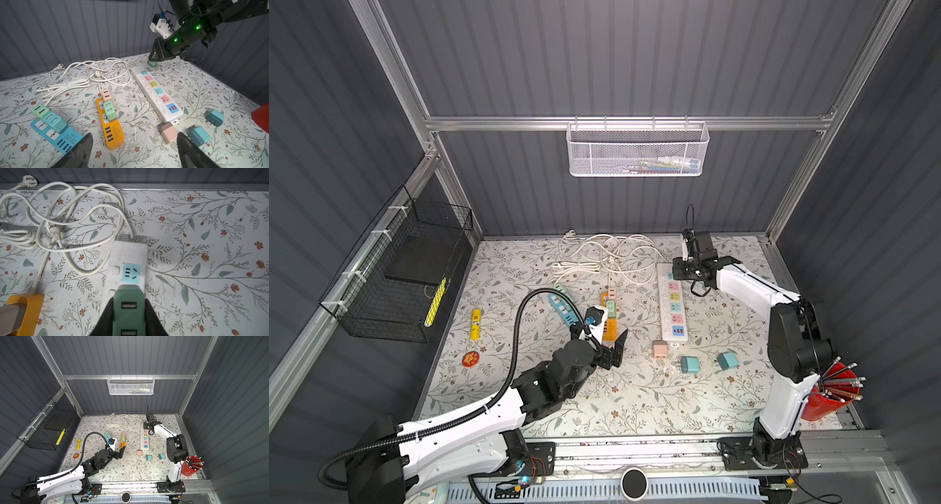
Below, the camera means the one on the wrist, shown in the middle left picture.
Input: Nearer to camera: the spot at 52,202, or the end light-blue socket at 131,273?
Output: the end light-blue socket at 131,273
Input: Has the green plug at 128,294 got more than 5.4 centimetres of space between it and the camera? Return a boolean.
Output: true
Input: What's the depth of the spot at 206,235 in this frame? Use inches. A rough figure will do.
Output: ~9 inches
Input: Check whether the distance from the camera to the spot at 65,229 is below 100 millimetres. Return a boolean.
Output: false
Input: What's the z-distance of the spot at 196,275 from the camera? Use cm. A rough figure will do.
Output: ~20 centimetres
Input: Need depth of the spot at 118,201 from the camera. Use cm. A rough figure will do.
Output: ~25 centimetres
